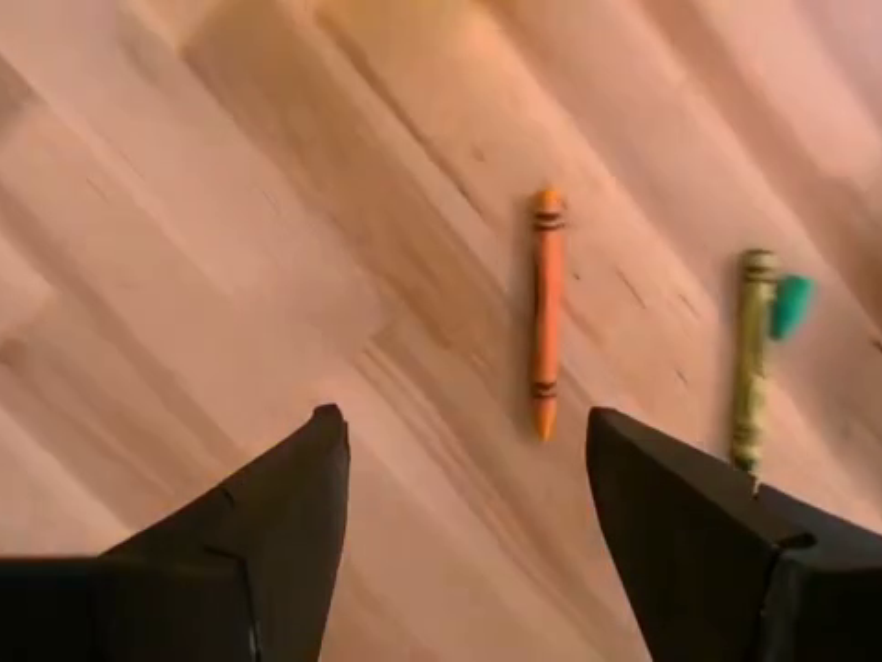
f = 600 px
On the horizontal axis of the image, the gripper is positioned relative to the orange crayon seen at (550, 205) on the left.
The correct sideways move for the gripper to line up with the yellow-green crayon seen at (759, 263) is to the right.
